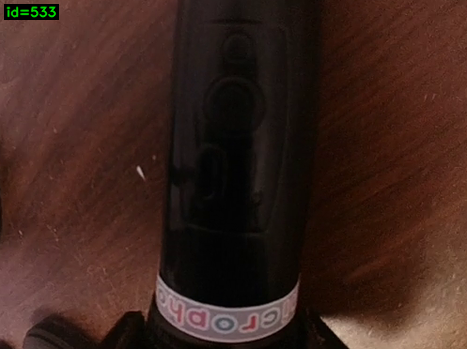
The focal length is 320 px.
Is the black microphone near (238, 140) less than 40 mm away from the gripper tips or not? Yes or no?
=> no
